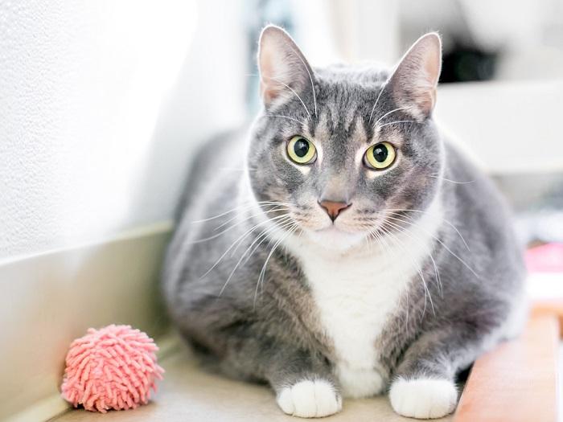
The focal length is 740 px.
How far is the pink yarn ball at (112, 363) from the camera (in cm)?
41.2
